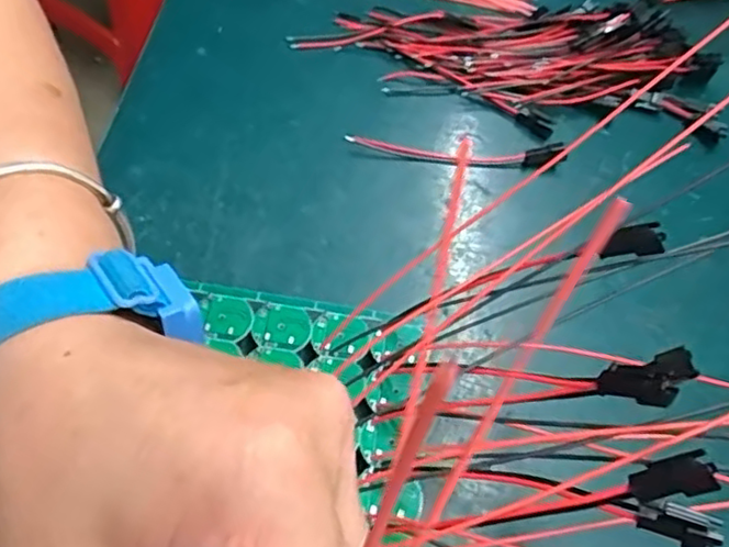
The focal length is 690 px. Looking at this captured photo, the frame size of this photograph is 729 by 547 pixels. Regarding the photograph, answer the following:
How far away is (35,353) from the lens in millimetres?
156

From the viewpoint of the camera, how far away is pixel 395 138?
332 mm

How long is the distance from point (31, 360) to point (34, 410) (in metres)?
0.01

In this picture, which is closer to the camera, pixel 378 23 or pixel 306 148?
pixel 306 148

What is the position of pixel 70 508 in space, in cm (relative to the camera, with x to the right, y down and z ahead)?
(-5.7, 4.6, 13.4)

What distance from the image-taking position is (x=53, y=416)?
142 millimetres

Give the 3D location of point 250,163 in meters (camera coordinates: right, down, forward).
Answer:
(-0.052, -0.050, 0.310)

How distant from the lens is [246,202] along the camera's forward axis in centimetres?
29.7

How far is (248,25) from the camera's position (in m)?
0.37

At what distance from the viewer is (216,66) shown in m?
0.35

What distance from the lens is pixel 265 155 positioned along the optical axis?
1.028 ft

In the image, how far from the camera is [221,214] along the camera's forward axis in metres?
0.29

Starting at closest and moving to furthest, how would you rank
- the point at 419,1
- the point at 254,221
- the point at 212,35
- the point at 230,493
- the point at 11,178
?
the point at 230,493 < the point at 11,178 < the point at 254,221 < the point at 212,35 < the point at 419,1

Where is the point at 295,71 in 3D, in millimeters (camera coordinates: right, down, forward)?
(-36, -105, 354)

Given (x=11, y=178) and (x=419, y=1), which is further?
(x=419, y=1)

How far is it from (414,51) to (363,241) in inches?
5.08

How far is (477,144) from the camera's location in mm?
333

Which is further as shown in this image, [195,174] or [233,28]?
[233,28]

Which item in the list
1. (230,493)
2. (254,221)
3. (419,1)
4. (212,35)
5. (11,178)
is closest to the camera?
(230,493)

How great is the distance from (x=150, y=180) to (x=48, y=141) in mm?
70

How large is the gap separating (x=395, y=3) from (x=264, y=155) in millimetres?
140

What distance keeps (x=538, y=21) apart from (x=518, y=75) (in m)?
0.04
